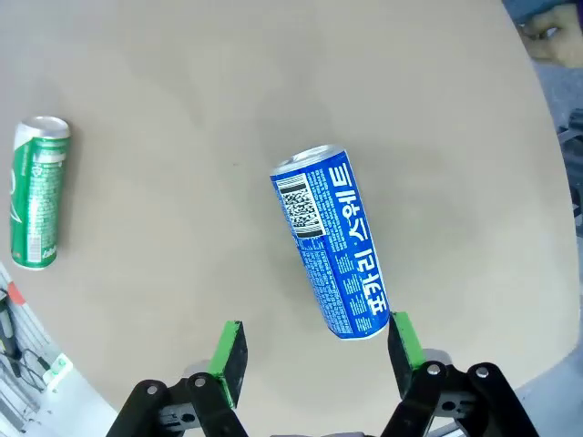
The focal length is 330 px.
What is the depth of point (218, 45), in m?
0.200
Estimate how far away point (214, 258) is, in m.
0.253
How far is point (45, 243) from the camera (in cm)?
22.8
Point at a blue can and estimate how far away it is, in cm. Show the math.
Location: (332, 241)
Opposite edges: (301, 256), (370, 233)
Size in the image = sqrt((370 - 301)^2 + (256 - 233)^2) = 73 px
Actual size ≈ 4.6 cm
Depth = focal length * actual size / size in the image = 330 * 4.6 / 73 = 20.8 cm
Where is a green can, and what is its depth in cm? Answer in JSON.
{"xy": [35, 205], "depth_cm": 21.0}
